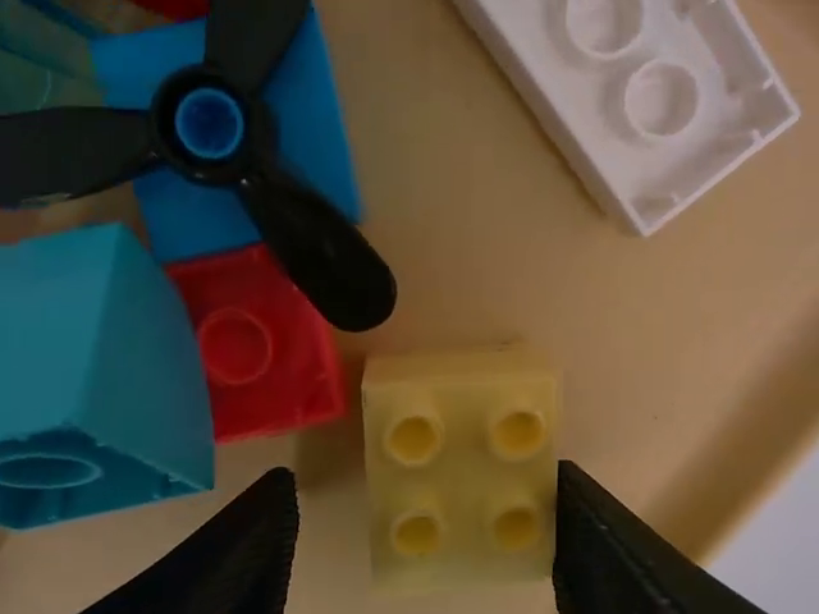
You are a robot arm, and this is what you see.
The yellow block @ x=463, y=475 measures 3 centimetres across.
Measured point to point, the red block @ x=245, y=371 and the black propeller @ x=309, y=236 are 3 centimetres apart.
